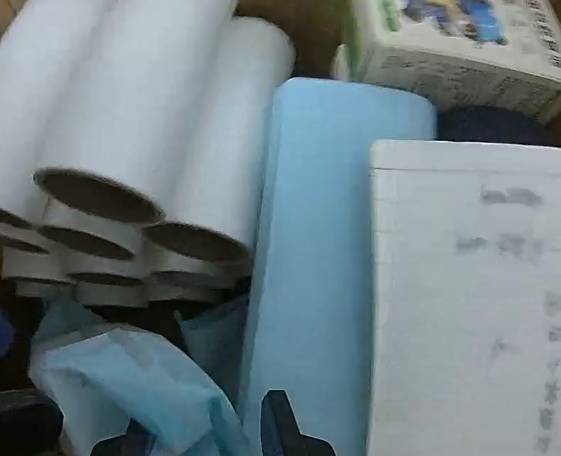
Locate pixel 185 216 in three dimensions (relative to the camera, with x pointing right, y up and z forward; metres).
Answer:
(-0.030, 0.004, 0.136)

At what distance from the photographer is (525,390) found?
0.104m

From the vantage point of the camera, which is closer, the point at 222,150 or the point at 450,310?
the point at 450,310

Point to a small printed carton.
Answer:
(453,38)

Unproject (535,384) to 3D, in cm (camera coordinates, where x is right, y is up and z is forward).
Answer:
(7.5, -4.1, 10.4)

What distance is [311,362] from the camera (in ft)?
0.408

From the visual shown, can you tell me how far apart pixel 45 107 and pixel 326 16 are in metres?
0.127

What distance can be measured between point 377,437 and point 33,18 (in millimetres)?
193

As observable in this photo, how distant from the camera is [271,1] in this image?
0.576 ft

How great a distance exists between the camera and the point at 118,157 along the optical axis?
0.405 ft

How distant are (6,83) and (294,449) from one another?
6.08 inches

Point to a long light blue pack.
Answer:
[319, 251]

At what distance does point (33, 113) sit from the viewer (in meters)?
0.136

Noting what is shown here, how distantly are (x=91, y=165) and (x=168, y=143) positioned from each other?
0.026 meters

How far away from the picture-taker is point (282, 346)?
12.7 centimetres

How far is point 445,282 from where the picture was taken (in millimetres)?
113

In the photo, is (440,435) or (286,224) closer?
(440,435)

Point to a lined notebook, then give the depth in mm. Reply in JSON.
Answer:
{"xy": [482, 321], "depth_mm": 109}

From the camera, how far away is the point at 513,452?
102 mm
